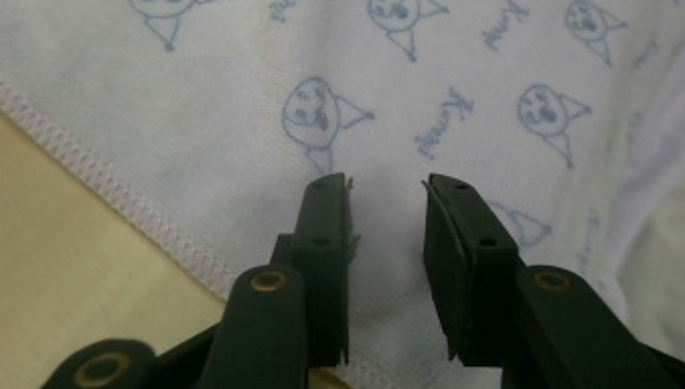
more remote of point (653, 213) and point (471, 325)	point (653, 213)
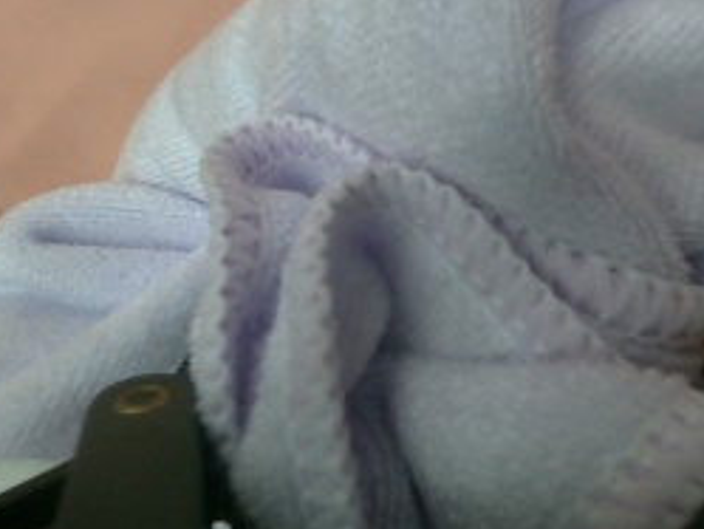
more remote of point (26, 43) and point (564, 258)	point (26, 43)
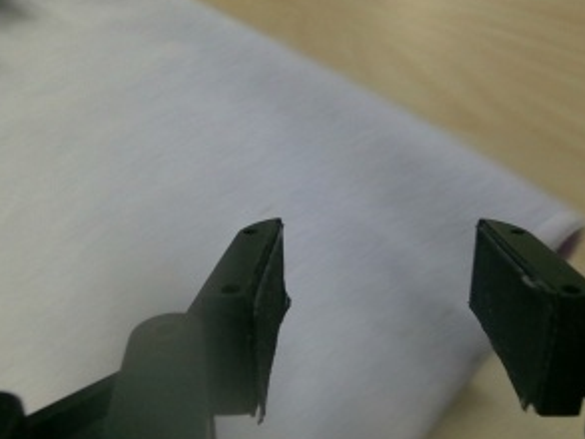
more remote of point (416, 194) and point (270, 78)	point (270, 78)
